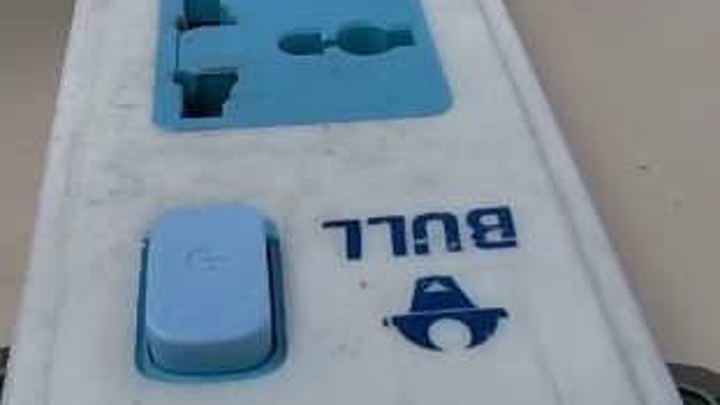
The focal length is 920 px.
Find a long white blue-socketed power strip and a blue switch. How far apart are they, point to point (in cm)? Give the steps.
Long white blue-socketed power strip: at (341, 387), depth: about 7.2 cm
Blue switch: at (207, 278), depth: about 7.7 cm
Offset across the image: about 1.4 cm
Depth offset = 7.7 - 7.2 = 0.5 cm
Total distance = sqrt(offset across the image^2 + depth offset^2) = sqrt(1.4^2 + 0.5^2) = 1.5 cm
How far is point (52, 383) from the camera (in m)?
0.073
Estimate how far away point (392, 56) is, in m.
0.105
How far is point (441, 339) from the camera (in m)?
0.075
